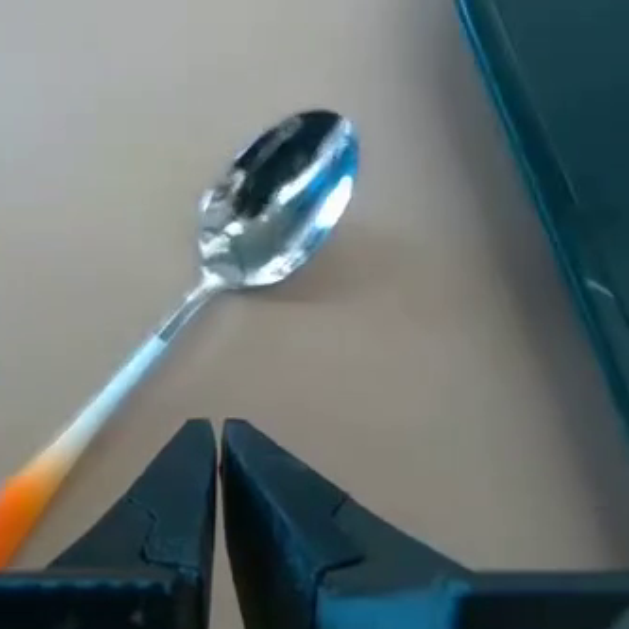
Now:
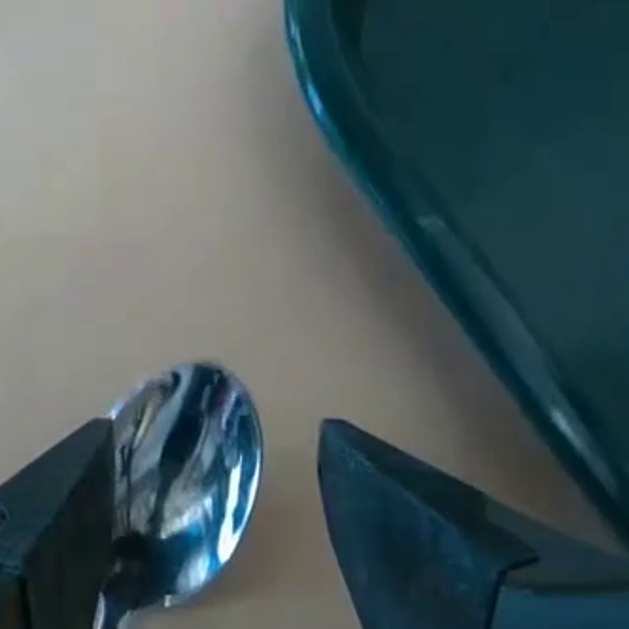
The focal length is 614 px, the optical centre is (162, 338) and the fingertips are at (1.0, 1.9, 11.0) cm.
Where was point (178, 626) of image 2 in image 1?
[253, 310]
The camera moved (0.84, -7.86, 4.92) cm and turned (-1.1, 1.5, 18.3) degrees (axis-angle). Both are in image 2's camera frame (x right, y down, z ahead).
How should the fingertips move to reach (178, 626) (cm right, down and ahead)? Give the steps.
Match in image 1: (253, 310)
Lens distortion: small
With the camera's turn undone = (253, 310) rotated by (1.1, -1.5, -18.3) degrees = (222, 274)
Parallax in y = 274 - 626 = -352 px
Pixels from centre = 274 - 338 = -64 px
Depth = (focal length * move down - pixels from centre * move ahead) / parallax = (614 * (-7.86) - (-64) * 4.92) / (-352) = (-4826.04 - (-314.88)) / (-352) = -4511.16 / (-352) = 12.8 cm
Right of the camera = (x - centre x) * depth / focal length = (178 - 162) * 12.8 / 614 = 0.3 cm
Down from the camera = (y - centre y) * depth / focal length = (626 - 338) * 12.8 / 614 = 6.0 cm
Offset = (right, down, depth) - fingertips = (0.3, 6.0, 12.8) - (1.0, 1.9, 11.0) = (-0.7, 4.1, 1.8) cm
Between the fingers? no
